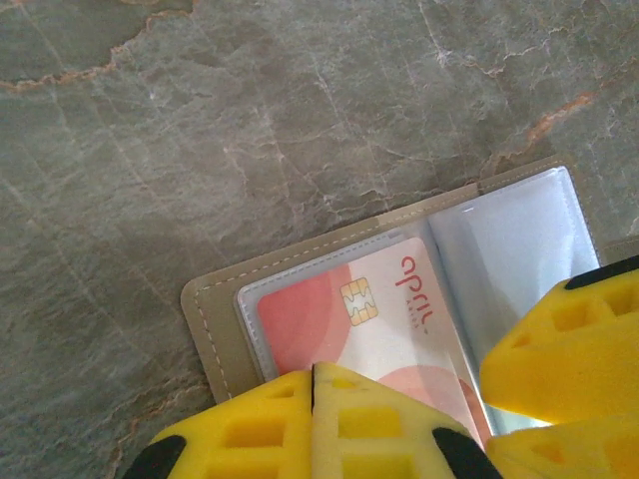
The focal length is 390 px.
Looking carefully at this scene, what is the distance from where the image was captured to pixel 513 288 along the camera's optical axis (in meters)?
0.132

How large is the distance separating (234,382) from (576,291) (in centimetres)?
9.7

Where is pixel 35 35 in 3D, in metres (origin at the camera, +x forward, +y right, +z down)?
(0.082, -0.059, -0.043)

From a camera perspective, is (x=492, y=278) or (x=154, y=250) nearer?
(x=154, y=250)

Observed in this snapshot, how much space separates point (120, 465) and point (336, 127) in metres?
0.099

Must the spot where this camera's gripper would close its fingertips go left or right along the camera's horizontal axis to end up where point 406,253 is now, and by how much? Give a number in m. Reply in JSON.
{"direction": "right", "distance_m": 0.026}

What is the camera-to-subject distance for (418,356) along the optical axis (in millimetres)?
113

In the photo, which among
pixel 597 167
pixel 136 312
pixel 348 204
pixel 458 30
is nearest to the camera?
pixel 136 312

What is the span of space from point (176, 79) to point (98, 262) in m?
0.047

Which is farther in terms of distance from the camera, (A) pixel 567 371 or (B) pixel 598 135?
(B) pixel 598 135

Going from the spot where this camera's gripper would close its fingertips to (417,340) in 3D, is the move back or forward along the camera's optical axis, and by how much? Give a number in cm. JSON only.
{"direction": "forward", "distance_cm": 2.0}

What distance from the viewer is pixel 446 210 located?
5.02 inches

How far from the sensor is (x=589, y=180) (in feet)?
0.558

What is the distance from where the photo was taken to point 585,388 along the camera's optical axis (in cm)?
10.1

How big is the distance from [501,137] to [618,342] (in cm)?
8.3

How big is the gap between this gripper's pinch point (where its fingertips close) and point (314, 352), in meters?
0.010

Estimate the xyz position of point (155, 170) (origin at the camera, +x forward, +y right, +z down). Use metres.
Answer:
(0.091, -0.037, -0.016)

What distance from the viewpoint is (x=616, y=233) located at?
0.579ft

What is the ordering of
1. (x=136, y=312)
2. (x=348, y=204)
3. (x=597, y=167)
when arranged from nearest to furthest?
1. (x=136, y=312)
2. (x=348, y=204)
3. (x=597, y=167)

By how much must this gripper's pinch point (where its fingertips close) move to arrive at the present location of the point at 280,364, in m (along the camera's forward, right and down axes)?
(0.006, -0.010, -0.003)

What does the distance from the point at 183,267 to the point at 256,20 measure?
0.069 m

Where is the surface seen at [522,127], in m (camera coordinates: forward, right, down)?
(0.152, 0.081, -0.044)

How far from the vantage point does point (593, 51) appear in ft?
0.589

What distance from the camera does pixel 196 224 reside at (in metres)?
0.094

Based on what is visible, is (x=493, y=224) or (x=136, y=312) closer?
(x=136, y=312)

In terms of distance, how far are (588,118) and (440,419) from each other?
0.170m

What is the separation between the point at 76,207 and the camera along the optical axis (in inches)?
3.27
